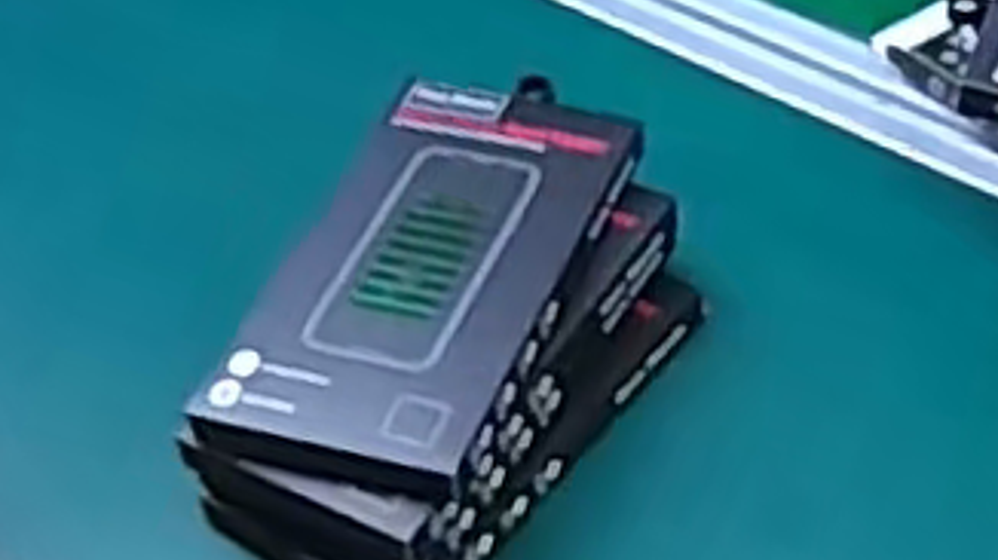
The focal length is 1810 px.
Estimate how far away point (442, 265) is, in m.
0.49
